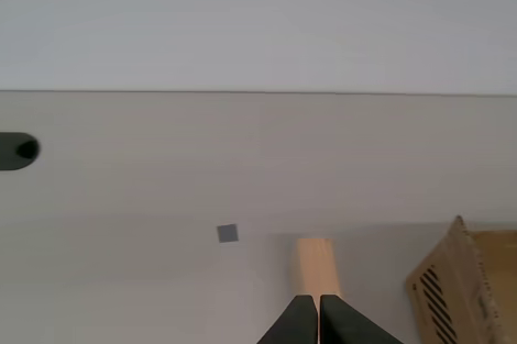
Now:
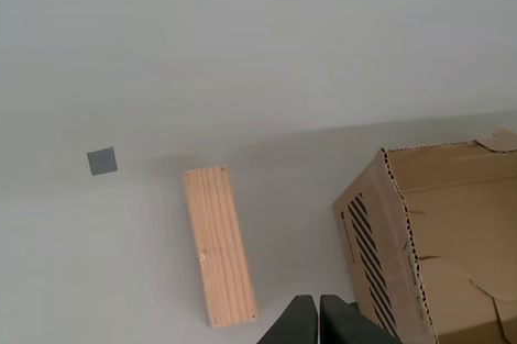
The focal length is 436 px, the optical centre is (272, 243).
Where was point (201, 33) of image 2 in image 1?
[305, 150]
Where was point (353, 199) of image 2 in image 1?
[425, 271]
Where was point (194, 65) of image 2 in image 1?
[298, 171]
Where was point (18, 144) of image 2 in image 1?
[169, 216]
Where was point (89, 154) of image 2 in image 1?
[218, 227]
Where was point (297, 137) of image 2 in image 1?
[376, 228]
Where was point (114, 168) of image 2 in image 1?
[236, 239]
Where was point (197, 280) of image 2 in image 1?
hidden
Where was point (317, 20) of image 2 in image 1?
[390, 146]
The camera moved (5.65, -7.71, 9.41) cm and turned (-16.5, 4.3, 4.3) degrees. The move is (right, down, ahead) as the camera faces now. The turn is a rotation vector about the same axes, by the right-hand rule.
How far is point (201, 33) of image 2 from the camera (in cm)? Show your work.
Same point in image 1: (305, 150)
Lens distortion: small
Corrected for the turn = (305, 150) rotated by (16.5, -4.3, -4.3) degrees = (261, 5)
Disparity in x = 261 - 201 = 60 px
Pixels from centre = 261 - 272 = -11 px
Depth = (focal length * move right - pixels from centre * move ahead) / disparity = (436 * 5.65 - (-11) * 9.41) / 60 = (2463.4 - (-103.51)) / 60 = 2566.91 / 60 = 42.8 cm
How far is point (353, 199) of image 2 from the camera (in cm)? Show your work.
Same point in image 1: (425, 271)
Lens distortion: small
Corrected for the turn = (425, 271) rotated by (16.5, -4.3, -4.3) degrees = (389, 134)
Disparity in y = 134 - 199 = -65 px
Pixels from centre = 134 - 243 = -109 px
Depth = (focal length * move down - pixels from centre * move ahead) / disparity = (436 * (-7.71) - (-109) * 9.41) / (-65) = (-3361.56 - (-1025.69)) / (-65) = -2335.87 / (-65) = 35.9 cm
